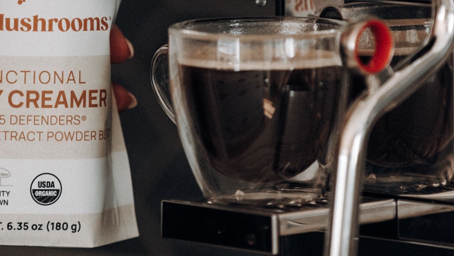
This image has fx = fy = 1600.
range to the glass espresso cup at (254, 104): 701 mm
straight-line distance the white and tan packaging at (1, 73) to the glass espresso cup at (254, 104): 178 mm
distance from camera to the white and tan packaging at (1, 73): 833 mm
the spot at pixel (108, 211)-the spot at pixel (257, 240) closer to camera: the spot at pixel (257, 240)
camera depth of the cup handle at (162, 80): 799 mm
